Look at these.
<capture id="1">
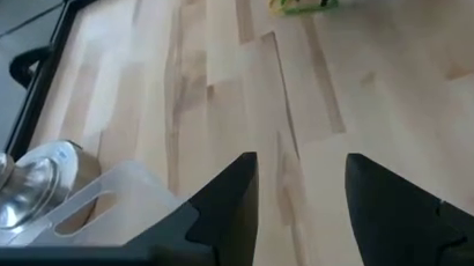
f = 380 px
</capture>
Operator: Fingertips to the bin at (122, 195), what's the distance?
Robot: 31.6 centimeters
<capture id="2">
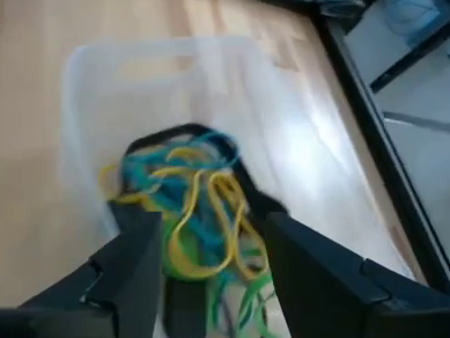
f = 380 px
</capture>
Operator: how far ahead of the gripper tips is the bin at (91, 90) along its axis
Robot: 17.7 centimeters
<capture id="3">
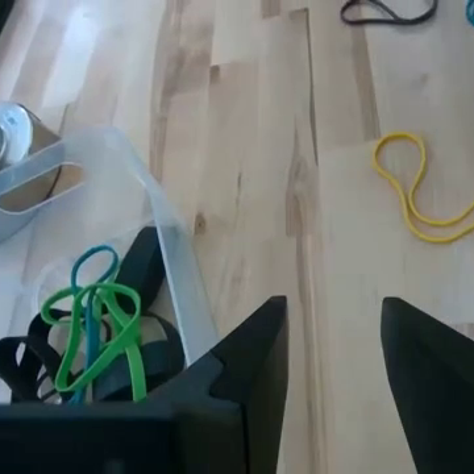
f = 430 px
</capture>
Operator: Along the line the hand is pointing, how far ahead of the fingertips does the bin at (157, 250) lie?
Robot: 15.4 centimeters
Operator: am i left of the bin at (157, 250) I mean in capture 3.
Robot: no
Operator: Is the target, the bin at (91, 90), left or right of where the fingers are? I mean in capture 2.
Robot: left
